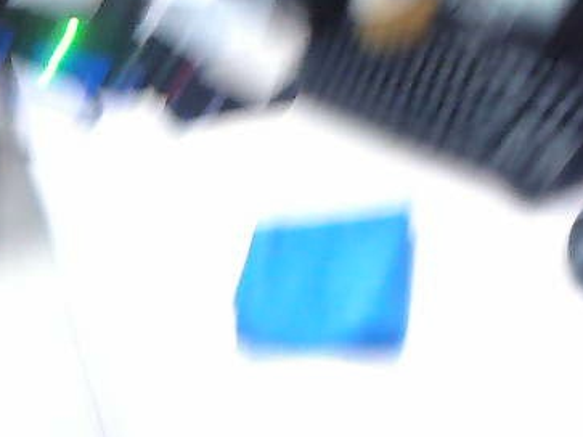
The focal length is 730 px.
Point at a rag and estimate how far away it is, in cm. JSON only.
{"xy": [325, 280], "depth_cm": 60.3}
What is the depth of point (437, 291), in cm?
59.6
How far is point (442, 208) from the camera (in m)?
0.672
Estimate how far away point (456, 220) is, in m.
0.658
